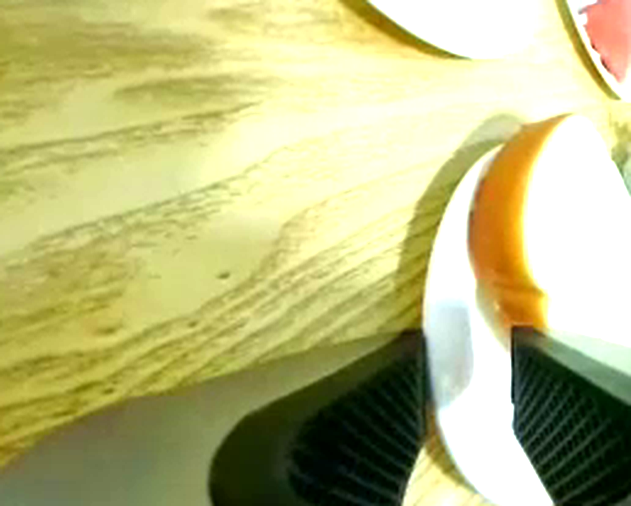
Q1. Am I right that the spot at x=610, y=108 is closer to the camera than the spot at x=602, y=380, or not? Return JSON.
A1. {"result": false}

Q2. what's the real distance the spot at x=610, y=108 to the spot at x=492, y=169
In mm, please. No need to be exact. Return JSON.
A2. {"result_mm": 210}

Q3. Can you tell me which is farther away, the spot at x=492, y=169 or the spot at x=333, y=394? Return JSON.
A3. {"result": "spot at x=492, y=169"}

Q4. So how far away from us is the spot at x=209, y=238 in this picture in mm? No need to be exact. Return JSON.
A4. {"result_mm": 90}

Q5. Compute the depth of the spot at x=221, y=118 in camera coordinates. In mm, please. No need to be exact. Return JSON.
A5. {"result_mm": 91}

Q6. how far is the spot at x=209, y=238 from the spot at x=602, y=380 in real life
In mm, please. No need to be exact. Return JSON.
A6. {"result_mm": 89}

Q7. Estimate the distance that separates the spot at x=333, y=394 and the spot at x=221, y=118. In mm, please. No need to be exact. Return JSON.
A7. {"result_mm": 67}

